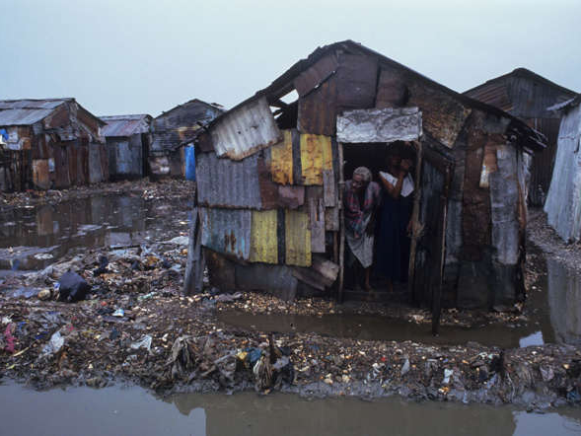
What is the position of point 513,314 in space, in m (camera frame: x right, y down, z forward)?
(2.94, 1.27, 5.63)

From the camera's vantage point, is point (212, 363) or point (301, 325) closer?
point (212, 363)

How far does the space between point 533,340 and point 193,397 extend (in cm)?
393

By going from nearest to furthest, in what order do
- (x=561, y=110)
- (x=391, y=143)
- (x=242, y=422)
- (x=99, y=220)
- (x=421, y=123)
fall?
(x=242, y=422), (x=421, y=123), (x=391, y=143), (x=561, y=110), (x=99, y=220)

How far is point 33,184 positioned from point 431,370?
1920 centimetres

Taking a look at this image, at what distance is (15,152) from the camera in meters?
17.6

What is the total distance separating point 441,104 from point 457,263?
2.07 meters

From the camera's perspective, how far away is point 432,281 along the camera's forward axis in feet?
18.1

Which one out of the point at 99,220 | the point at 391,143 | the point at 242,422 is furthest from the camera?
the point at 99,220

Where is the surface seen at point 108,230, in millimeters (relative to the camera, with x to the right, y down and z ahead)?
(-5046, 339, 11442)

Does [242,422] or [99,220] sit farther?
[99,220]

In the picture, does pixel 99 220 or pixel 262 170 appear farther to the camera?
pixel 99 220

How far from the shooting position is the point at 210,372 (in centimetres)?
424

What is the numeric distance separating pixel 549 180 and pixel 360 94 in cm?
1037

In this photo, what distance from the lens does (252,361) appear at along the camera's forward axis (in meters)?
4.27

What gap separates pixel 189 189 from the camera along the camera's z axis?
19938mm

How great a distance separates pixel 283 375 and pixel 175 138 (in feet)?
68.0

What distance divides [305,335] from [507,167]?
3.28 m

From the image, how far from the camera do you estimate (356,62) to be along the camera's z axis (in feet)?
17.9

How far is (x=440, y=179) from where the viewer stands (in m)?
5.37

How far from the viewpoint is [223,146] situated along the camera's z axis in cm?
605

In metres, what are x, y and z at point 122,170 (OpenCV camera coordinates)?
(-9.83, -2.81, 24.28)

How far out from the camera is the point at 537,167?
43.7ft
